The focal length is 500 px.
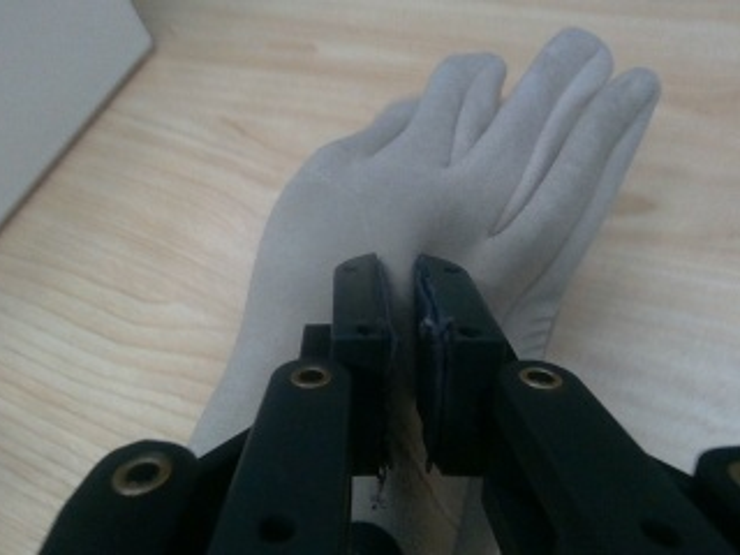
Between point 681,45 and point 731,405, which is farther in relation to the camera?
point 681,45

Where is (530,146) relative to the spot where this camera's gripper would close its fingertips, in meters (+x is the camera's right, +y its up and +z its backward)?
(0.036, 0.038, -0.011)

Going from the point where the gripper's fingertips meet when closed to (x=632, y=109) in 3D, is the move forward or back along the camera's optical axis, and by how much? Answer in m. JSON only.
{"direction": "forward", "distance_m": 0.027}

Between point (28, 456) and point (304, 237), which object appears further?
point (28, 456)

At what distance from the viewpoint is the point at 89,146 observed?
0.812ft

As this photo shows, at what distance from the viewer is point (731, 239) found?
175mm

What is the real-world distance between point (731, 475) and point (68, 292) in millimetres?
223

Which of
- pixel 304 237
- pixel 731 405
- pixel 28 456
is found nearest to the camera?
pixel 304 237

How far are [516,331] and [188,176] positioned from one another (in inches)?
6.46

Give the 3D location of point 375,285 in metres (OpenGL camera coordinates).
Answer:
(0.001, -0.001, -0.088)

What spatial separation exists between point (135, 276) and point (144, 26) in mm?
155

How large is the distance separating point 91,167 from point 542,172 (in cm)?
21.5

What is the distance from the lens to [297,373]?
71 mm

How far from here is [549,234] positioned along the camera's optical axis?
123 mm

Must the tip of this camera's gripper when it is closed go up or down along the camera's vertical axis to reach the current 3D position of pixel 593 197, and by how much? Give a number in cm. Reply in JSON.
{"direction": "up", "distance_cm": 2.7}

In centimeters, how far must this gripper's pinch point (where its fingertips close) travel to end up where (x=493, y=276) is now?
2.9

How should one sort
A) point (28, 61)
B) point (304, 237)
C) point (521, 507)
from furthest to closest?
1. point (28, 61)
2. point (304, 237)
3. point (521, 507)

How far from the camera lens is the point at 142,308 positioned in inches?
7.69

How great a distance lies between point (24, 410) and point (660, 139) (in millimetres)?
263

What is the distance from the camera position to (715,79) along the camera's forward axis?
8.30 inches

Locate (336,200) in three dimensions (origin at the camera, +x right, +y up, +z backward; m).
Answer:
(-0.007, 0.016, -0.103)

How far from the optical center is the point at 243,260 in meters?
0.200

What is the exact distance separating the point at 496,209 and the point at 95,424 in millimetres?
154

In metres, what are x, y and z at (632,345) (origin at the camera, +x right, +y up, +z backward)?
(0.082, -0.021, -0.162)

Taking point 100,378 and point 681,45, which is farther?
point 681,45

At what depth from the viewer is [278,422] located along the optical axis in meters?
0.061

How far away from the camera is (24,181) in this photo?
23.1cm
